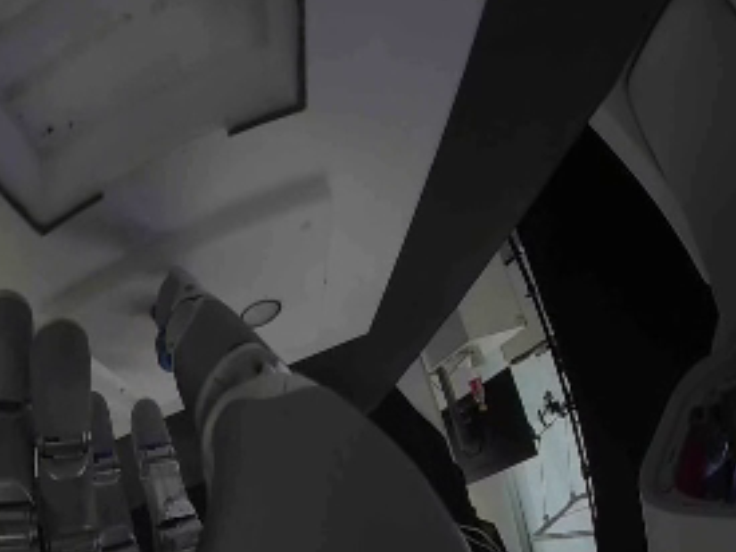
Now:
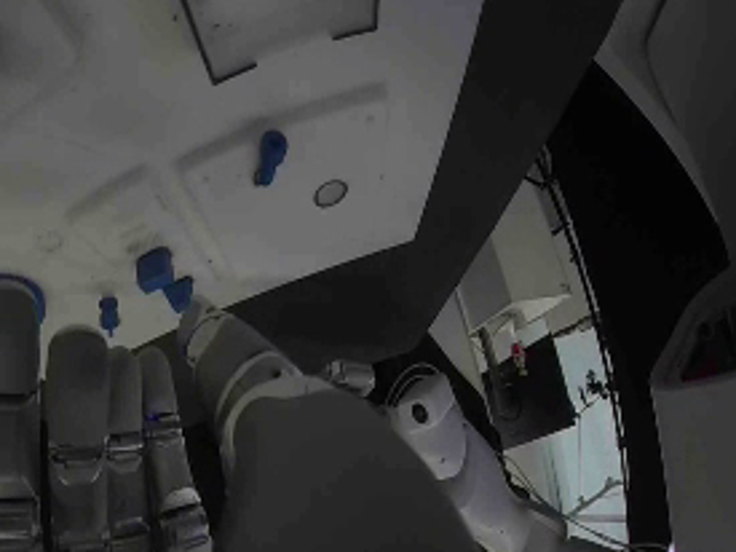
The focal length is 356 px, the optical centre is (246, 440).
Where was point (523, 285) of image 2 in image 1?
[480, 323]
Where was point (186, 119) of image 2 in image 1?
[38, 262]
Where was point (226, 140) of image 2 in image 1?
[102, 277]
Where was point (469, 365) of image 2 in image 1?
[429, 405]
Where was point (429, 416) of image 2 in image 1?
hidden
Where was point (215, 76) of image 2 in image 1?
[41, 223]
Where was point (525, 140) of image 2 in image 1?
[503, 216]
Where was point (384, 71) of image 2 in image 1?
[323, 156]
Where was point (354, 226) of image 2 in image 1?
[294, 334]
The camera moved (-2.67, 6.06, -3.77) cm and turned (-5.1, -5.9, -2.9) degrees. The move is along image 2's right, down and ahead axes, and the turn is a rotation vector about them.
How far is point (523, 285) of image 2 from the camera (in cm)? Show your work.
In image 1: (480, 323)
Lens distortion: too large to triangulate
Estimated depth: about 112.7 cm
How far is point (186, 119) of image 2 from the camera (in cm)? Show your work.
In image 1: (38, 262)
Lens distortion: too large to triangulate
Estimated depth: about 13.8 cm
